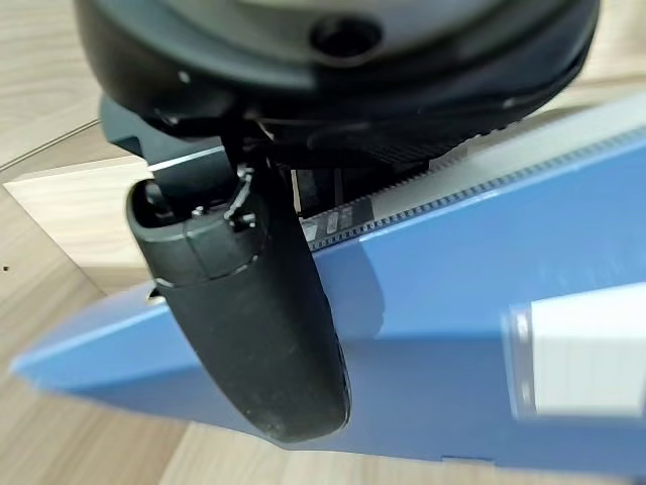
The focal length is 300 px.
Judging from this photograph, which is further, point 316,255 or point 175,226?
point 316,255

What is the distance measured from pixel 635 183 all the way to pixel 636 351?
5.8cm

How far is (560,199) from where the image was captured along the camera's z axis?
0.229 ft

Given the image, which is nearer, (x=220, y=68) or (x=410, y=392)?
(x=220, y=68)

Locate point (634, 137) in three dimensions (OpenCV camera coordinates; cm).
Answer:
(6.6, -2.4, 6.3)

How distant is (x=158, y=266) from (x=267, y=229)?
2.4 centimetres

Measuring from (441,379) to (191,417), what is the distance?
10.6 centimetres

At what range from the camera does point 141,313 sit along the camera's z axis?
100 millimetres

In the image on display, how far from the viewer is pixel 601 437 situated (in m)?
0.123

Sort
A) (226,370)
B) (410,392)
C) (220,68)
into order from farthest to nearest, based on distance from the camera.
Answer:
1. (410,392)
2. (226,370)
3. (220,68)

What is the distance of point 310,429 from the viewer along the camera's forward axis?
8.3 cm

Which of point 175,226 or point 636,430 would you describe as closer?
point 175,226

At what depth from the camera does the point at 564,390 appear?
10.7cm

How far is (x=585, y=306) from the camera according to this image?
0.084 m

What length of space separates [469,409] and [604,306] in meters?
0.063

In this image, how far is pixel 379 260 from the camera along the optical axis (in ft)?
0.264

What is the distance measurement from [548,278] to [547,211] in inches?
0.76

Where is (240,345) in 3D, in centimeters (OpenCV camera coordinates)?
(-1.8, 2.1, 6.7)

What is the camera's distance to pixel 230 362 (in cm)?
7.0

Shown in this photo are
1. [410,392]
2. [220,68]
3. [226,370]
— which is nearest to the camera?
[220,68]

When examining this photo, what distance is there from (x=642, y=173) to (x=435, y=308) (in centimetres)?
5.4

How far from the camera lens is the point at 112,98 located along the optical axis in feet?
0.204

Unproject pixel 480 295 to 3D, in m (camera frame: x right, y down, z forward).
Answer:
(0.044, 0.012, 0.084)
